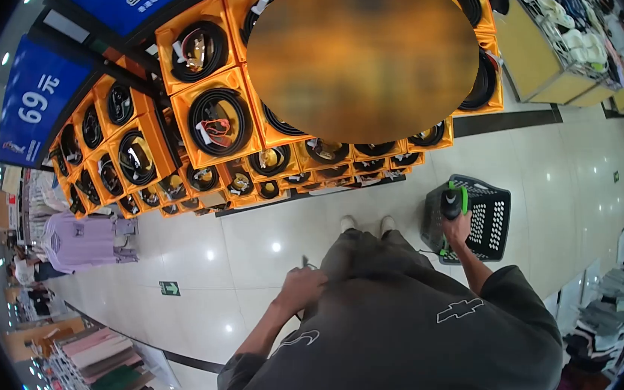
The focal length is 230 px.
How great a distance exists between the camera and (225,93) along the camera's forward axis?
360mm

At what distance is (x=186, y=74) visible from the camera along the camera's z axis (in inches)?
13.22

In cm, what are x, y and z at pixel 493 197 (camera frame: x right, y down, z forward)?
(105.5, 2.2, 104.2)

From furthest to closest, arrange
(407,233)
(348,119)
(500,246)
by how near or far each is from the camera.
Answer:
(407,233), (500,246), (348,119)

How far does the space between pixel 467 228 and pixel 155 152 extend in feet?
2.797

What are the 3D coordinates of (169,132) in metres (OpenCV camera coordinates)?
(-0.335, -0.143, 0.454)

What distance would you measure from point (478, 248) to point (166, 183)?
5.458 ft

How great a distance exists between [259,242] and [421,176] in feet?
4.059

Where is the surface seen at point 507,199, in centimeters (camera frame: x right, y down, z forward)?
(104.2, 2.9, 91.0)

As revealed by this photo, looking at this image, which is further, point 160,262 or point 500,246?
point 160,262

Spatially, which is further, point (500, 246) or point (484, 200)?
point (484, 200)

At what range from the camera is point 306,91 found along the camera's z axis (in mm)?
369

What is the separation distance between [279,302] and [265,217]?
1.162 m

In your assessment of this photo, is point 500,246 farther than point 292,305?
Yes

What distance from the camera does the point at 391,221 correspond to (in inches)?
58.19

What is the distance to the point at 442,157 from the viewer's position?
1.419m

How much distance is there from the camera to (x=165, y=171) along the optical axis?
16.84 inches

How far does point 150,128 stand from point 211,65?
205 millimetres

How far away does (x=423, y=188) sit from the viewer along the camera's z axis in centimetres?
147.1

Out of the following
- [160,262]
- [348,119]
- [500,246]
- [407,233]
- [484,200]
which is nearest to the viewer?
[348,119]

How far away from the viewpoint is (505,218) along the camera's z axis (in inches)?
35.52

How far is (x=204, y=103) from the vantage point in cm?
36.3

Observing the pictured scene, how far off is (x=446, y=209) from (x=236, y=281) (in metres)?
1.618
